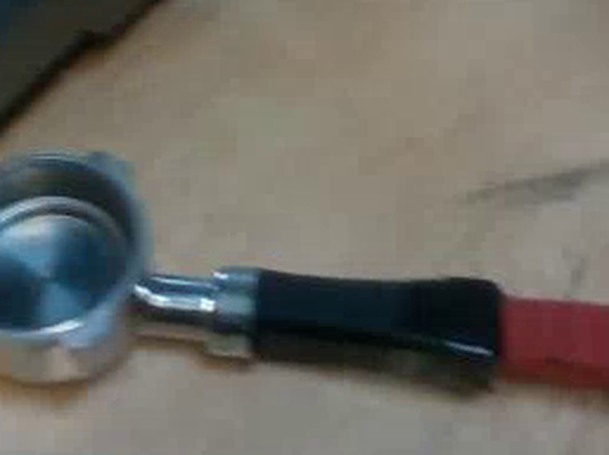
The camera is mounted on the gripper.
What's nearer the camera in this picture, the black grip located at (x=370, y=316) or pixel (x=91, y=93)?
the black grip located at (x=370, y=316)

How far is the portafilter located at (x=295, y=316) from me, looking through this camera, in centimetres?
roughly 40.8 cm

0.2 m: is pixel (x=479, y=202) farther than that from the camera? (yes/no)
yes

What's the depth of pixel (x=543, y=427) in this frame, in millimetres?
roughly 420 mm

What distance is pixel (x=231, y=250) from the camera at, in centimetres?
roughly 44.5 cm

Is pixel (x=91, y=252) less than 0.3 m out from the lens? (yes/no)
no

